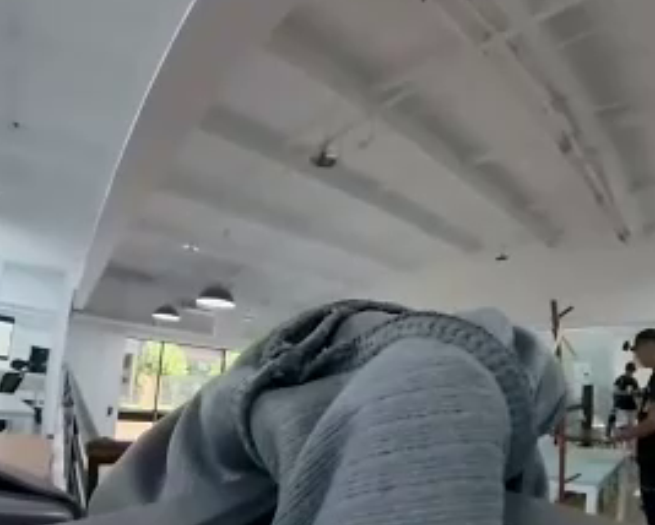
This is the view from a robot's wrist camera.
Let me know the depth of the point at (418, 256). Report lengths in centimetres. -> It's 749.3 centimetres away.
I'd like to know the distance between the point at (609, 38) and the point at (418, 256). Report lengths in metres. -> Roughly 5.651 metres.
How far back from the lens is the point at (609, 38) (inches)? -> It's roughly 80.8 inches from the lens.
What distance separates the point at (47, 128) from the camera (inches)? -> About 152.6 inches.
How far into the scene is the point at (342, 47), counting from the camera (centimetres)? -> 276.7 centimetres, roughly.
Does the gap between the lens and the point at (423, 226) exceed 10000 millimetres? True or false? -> False
